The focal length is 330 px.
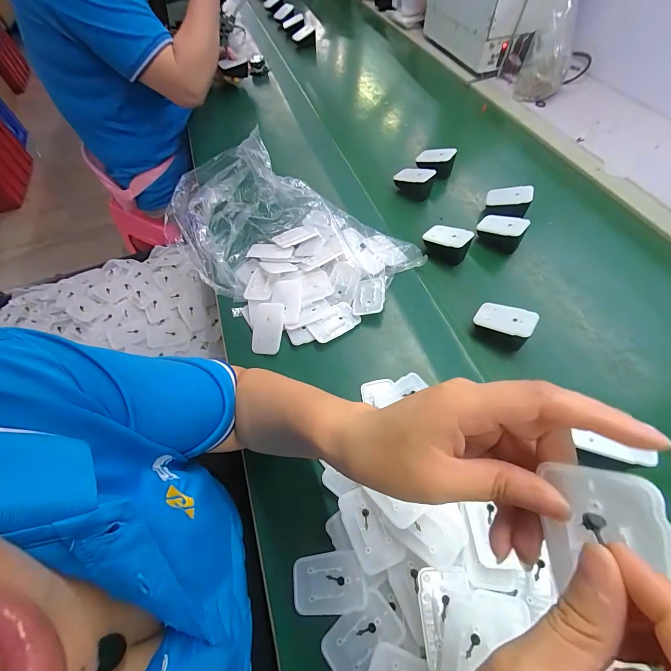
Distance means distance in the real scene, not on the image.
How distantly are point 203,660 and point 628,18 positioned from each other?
1.276 m

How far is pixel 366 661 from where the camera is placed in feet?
0.893

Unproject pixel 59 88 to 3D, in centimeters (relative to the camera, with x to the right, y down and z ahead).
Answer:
(-54.8, -49.1, 65.6)

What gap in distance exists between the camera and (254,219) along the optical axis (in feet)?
1.787

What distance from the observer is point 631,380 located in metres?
0.399

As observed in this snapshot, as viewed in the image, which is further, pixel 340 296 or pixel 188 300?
pixel 188 300

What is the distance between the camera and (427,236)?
1.674 feet

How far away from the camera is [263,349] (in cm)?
44.3

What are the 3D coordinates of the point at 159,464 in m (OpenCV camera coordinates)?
(-0.139, 0.102, 0.261)

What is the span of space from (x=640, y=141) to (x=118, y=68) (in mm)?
1025

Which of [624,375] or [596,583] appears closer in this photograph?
[596,583]

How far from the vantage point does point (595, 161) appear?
62.2cm

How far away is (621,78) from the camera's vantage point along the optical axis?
2.668 ft

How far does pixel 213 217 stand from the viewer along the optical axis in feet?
1.892

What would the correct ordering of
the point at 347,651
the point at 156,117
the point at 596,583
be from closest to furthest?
the point at 596,583, the point at 347,651, the point at 156,117

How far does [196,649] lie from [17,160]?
2.779m

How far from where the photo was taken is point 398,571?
29.6cm

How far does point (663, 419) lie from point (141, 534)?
51.8 cm

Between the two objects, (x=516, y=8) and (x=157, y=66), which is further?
(x=516, y=8)

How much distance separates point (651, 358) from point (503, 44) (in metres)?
0.810

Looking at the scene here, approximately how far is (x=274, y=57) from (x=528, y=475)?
1.293 metres

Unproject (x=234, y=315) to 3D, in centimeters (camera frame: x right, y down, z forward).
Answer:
(-14.7, -3.0, 48.4)

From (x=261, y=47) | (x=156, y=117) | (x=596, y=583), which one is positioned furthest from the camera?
(x=261, y=47)
